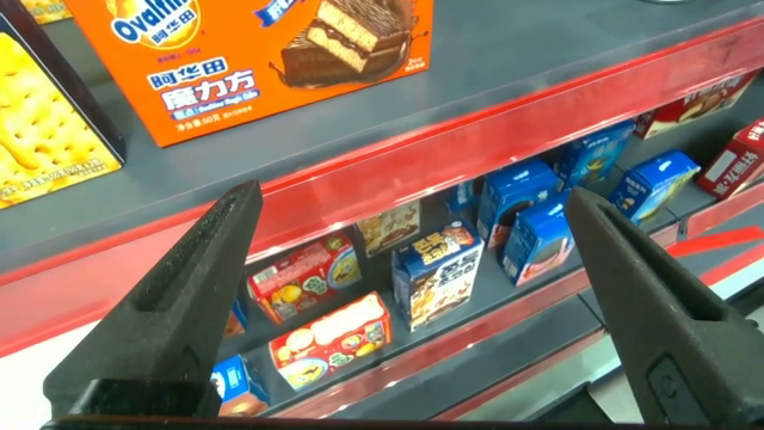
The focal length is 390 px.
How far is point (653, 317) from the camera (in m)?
0.086
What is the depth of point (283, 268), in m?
0.501
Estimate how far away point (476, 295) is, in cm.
54.7
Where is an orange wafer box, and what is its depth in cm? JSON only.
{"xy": [257, 54], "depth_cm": 19.5}
